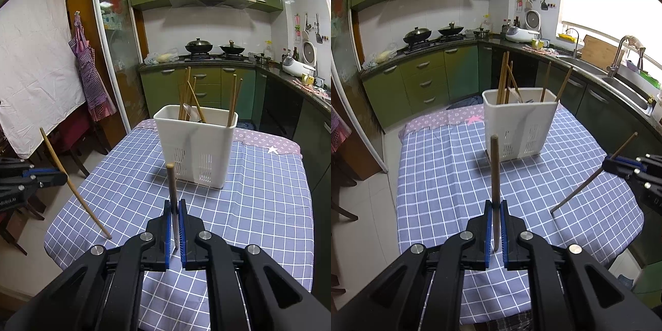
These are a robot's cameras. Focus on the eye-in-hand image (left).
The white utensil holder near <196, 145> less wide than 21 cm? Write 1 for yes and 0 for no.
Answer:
1
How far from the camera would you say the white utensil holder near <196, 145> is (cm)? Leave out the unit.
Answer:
27.1
